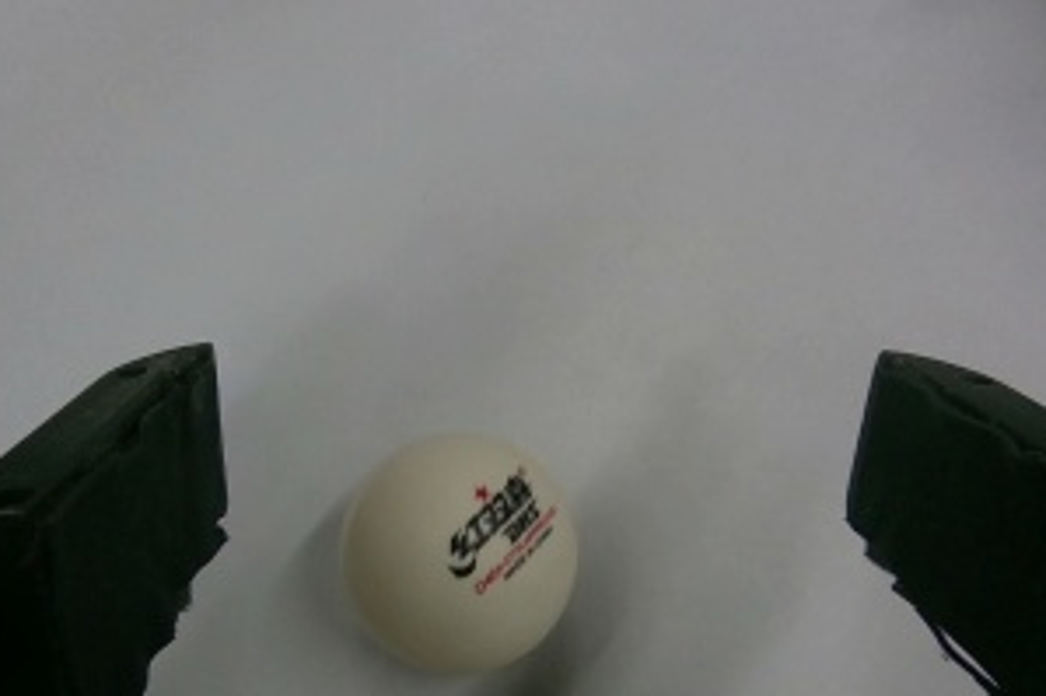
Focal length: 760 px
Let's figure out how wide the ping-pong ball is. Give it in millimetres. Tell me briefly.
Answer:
36 mm or so.
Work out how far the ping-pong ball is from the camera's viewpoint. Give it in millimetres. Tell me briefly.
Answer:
I'd estimate 111 mm.
